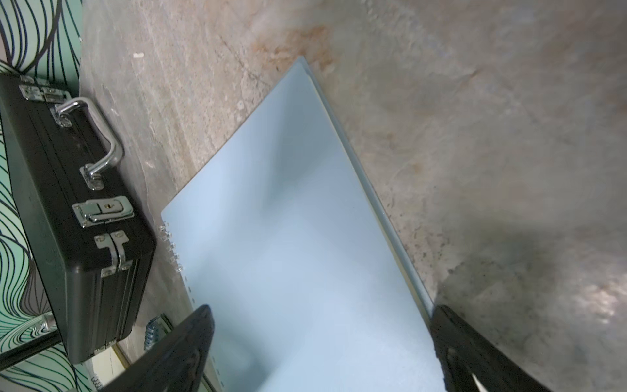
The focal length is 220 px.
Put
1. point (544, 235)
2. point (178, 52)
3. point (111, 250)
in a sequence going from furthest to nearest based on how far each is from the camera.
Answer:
point (111, 250) > point (178, 52) > point (544, 235)

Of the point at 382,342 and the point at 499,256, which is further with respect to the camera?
the point at 382,342

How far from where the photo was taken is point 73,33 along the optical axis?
0.929 ft

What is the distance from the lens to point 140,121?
22.2 cm

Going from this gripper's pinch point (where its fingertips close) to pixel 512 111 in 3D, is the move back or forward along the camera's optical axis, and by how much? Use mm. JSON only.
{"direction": "back", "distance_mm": 18}

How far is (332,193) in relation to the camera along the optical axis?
11.7 centimetres

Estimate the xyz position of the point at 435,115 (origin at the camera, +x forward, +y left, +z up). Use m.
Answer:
(0.089, -0.047, 0.029)

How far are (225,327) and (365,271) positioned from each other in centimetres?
14.5

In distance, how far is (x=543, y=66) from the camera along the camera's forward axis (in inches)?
2.82

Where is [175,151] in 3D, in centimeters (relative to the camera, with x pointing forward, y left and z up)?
(19.5, 12.7, 3.5)

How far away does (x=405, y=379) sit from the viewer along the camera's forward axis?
0.110 m

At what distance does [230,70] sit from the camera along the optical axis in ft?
0.477

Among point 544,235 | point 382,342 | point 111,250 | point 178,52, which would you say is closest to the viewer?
point 544,235

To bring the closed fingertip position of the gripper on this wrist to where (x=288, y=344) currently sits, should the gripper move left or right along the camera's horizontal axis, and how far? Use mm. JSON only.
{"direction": "left", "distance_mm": 21}

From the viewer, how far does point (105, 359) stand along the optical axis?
1.476 ft

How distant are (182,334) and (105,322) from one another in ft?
0.979

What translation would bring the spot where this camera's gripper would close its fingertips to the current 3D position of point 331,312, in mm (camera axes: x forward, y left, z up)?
(32, -7, -13)

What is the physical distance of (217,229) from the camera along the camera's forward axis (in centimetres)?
17.3

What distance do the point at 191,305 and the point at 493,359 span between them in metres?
0.245

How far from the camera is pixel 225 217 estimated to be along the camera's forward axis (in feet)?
0.545

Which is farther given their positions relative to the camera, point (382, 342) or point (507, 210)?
point (382, 342)

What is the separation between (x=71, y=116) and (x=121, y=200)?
0.453ft

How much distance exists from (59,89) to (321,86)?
0.408m

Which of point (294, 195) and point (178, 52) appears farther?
point (178, 52)

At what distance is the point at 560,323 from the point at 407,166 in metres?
0.074

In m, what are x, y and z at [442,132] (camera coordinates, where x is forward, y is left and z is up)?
(0.089, -0.050, 0.023)

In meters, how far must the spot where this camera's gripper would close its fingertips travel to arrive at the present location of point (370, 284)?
0.033
